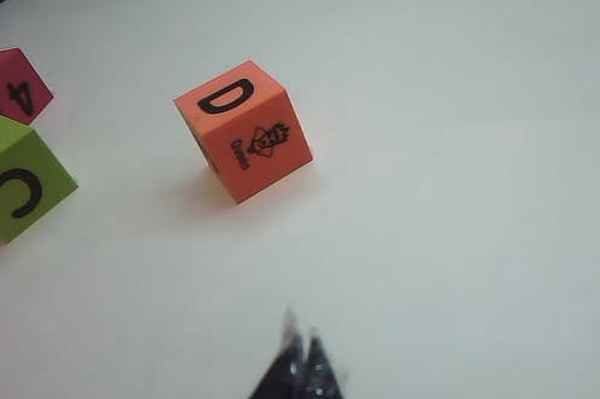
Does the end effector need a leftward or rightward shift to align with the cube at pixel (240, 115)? left
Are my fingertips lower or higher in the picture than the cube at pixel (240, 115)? Lower
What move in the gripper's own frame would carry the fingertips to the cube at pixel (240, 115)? 2.2 in left, 2.3 in down, 7.3 in forward
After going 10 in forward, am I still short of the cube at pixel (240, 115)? No
